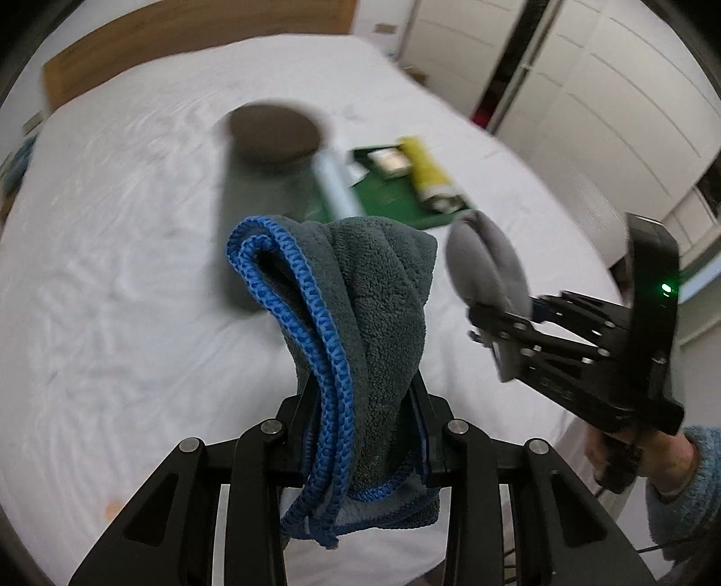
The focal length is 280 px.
farther item, pixel x=352, y=213 vs pixel x=276, y=71: pixel x=276, y=71
pixel x=276, y=78 z distance from camera: 64.8 cm
est. distance pixel x=352, y=213 to pixel x=482, y=296: 27.3 cm
viewer distance to pixel x=408, y=203: 46.1 cm
depth reading for pixel x=482, y=296: 16.8 cm
